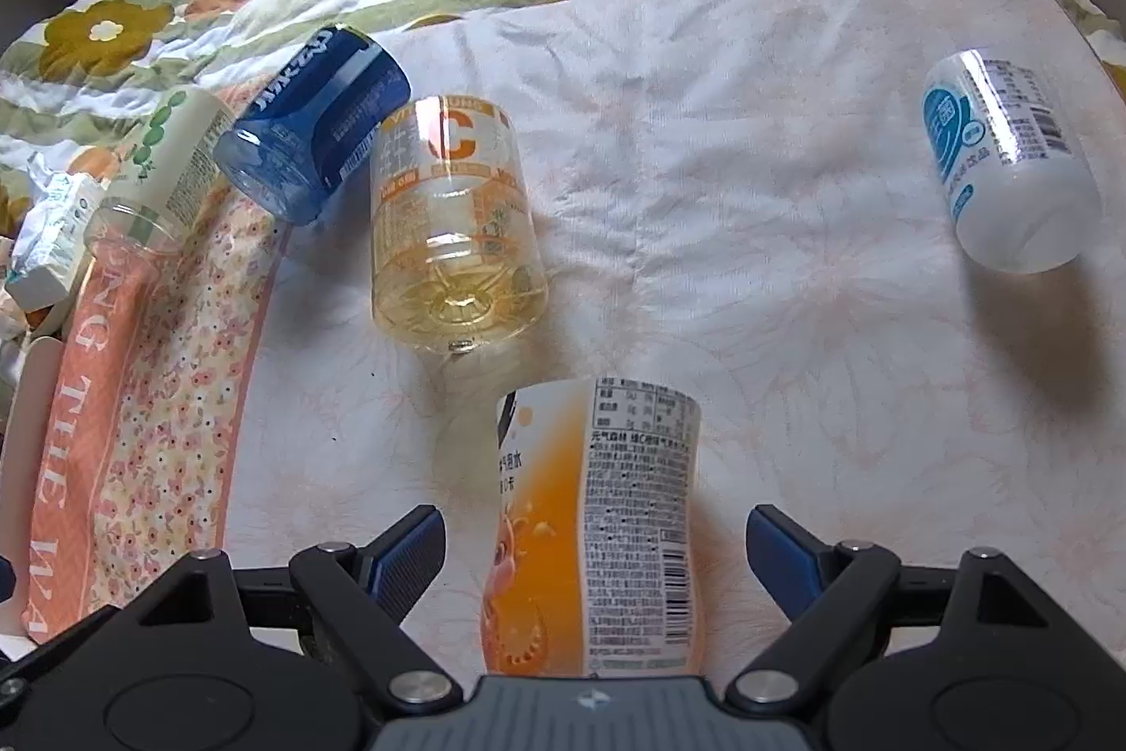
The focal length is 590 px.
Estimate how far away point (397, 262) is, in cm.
17.1
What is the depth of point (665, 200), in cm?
22.4
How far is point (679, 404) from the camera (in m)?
0.15
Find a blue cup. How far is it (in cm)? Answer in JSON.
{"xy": [315, 119], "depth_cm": 21.9}
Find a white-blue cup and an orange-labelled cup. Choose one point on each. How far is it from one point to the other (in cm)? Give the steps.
White-blue cup: at (1003, 163), depth ~ 14.9 cm
Orange-labelled cup: at (608, 523), depth ~ 13.3 cm
Gap across the image ~ 16.6 cm
Depth gap = 14.9 - 13.3 = 1.6 cm
Total distance = sqrt(gap across the image**2 + depth gap**2) = sqrt(16.6**2 + 1.6**2) = 16.7 cm
